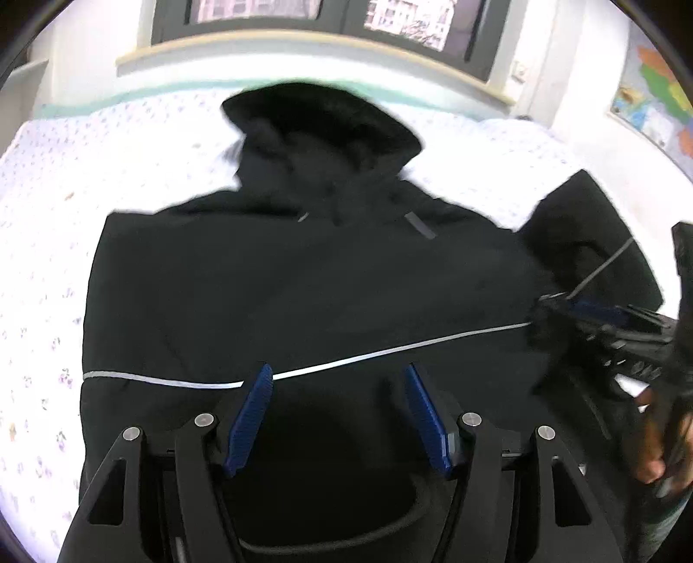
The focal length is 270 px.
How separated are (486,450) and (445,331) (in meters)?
0.122

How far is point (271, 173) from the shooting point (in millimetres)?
236

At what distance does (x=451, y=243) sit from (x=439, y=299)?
0.082m

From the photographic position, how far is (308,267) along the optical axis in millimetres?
185

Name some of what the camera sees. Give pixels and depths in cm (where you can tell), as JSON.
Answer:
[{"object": "bed", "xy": [87, 173]}, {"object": "window sill", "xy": [303, 43]}, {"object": "coloured map", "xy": [650, 104]}, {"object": "large black hooded jacket", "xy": [303, 282], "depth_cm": 17.7}]

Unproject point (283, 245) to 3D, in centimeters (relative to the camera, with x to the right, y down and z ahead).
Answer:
(-4.4, -3.7, 19.0)

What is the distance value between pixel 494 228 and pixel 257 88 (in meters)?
0.351

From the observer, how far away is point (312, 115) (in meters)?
0.300

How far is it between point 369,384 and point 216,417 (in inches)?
3.55

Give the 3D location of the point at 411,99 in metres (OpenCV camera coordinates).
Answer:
(0.210, -0.603, 0.638)

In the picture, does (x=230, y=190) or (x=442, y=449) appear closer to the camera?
(x=442, y=449)

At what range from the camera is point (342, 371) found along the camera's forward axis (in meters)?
0.146

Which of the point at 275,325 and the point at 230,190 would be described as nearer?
the point at 275,325

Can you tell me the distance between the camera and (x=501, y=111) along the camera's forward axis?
27.45 inches

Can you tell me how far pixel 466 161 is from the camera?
494 millimetres

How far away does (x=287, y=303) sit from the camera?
165 mm

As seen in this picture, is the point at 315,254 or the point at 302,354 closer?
the point at 302,354

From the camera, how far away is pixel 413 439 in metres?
0.126
